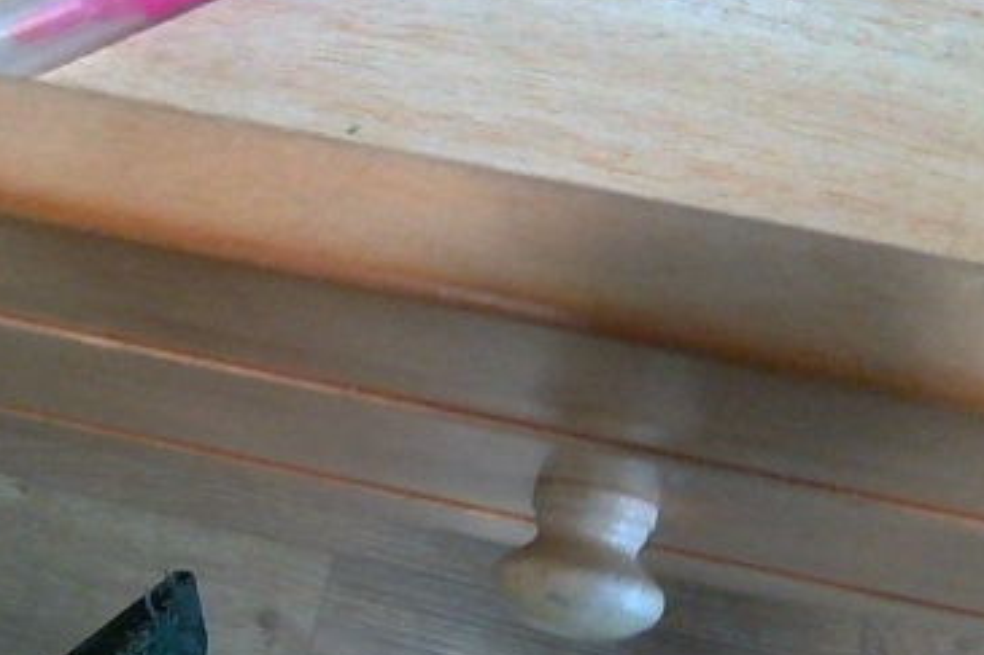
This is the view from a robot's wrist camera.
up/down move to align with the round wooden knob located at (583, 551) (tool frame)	down by 2.6 centimetres
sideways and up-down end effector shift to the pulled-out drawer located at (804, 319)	right by 1.4 centimetres and up by 2.9 centimetres
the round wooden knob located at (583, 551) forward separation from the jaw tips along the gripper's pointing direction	3.8 centimetres
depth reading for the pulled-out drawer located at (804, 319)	8.8 centimetres
